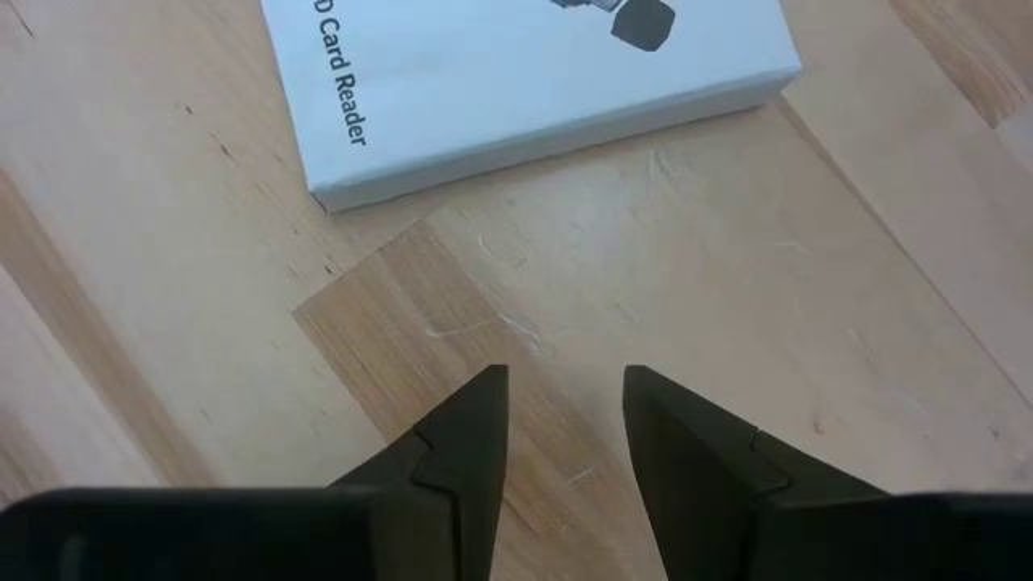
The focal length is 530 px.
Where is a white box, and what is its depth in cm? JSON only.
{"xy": [517, 81], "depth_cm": 11.1}
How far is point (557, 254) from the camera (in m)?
0.122
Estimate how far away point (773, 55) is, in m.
0.117
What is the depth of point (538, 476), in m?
0.116
